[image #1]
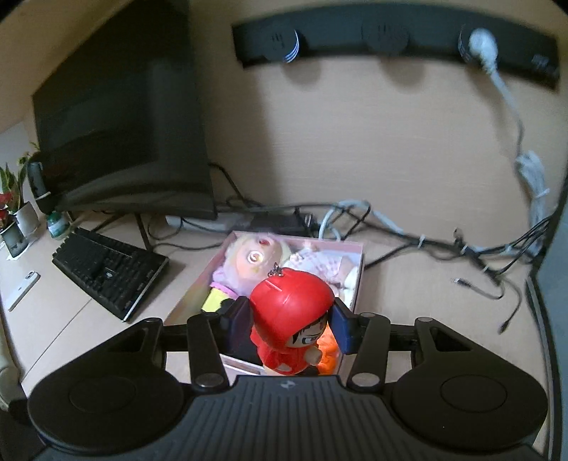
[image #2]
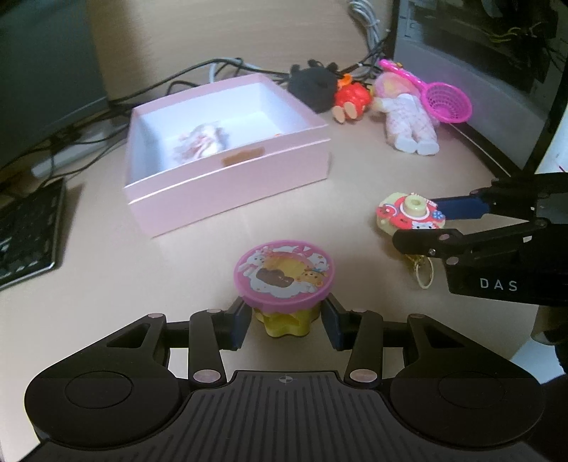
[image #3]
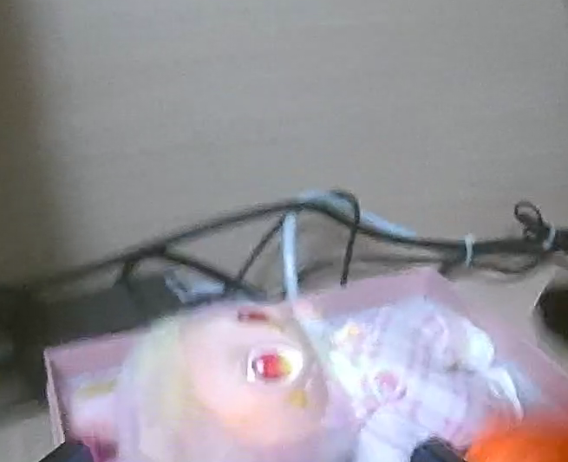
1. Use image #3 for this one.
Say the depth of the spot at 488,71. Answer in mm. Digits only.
429
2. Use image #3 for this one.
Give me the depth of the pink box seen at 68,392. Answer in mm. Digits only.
247
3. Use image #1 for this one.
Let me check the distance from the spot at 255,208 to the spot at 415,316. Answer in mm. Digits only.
334
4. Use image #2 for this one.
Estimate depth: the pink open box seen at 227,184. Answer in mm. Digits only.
231
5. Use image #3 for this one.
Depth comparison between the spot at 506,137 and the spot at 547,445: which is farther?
spot at 506,137
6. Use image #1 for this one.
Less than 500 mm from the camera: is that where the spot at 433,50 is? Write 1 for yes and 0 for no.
1
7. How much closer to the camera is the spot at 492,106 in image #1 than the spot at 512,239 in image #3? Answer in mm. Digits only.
239
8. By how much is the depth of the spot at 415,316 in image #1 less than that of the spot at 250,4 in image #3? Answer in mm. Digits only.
62
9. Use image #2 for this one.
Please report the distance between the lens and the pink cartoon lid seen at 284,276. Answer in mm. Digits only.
129
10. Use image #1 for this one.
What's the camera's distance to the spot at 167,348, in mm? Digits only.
83
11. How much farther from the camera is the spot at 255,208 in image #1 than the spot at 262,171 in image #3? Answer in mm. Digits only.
86
